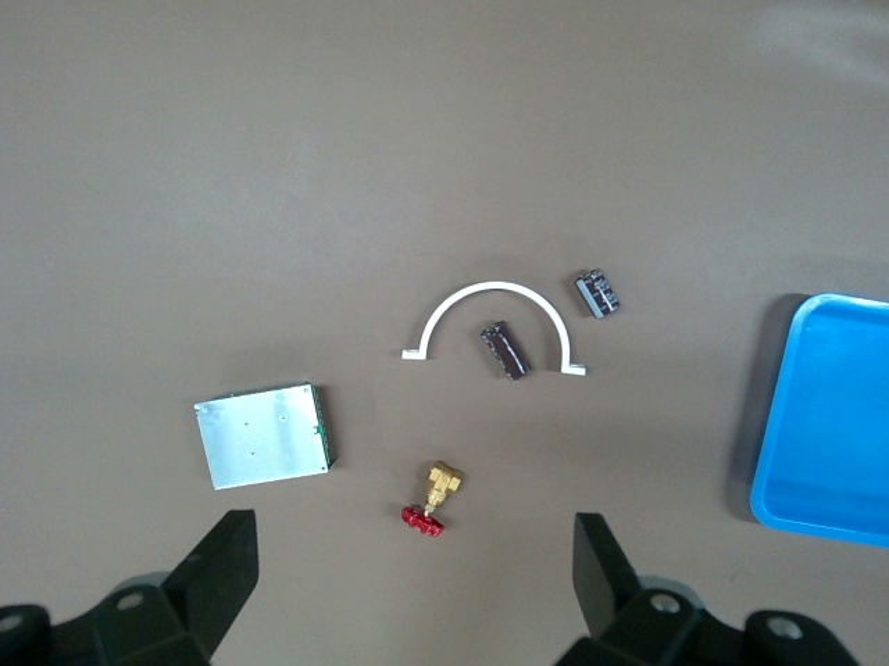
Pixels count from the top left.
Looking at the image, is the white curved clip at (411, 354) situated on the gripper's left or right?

Left.

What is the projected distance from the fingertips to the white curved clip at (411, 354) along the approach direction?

41.7 cm.

